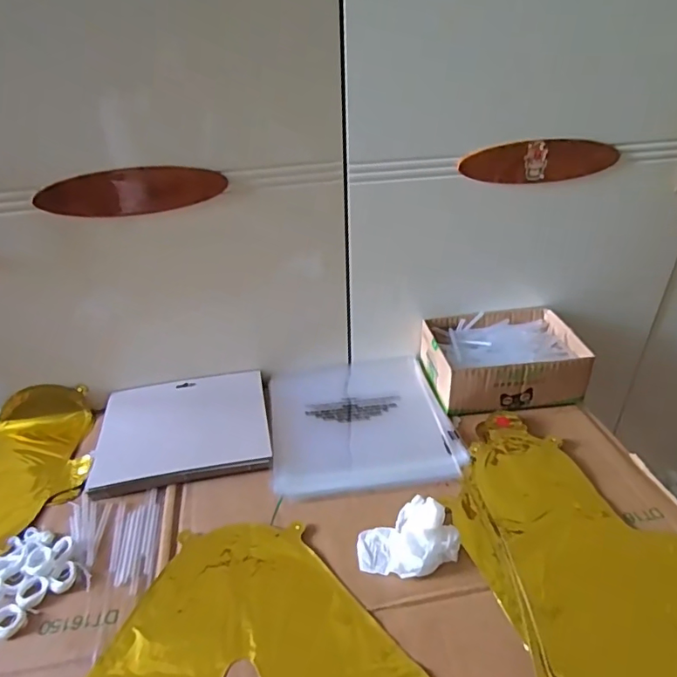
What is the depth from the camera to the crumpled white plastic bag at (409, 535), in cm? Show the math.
Edges: (356, 539), (460, 539)
True size parallel to the image plane ~ 9.5 cm
Size in pixels = 460 - 356 = 104 px
Focal length ~ 520 px
Distance = focal length * true size / size in pixels = 520 * 9.5 / 104 = 47.5 cm
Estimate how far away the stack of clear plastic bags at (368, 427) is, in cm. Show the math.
Edges: (271, 478), (468, 454)
True size parallel to the image plane ~ 24.5 cm
Size in pixels = sqrt((468 - 271)**2 + (478 - 454)**2) = 198 px
Distance = focal length * true size / size in pixels = 520 * 24.5 / 198 = 64.3 cm
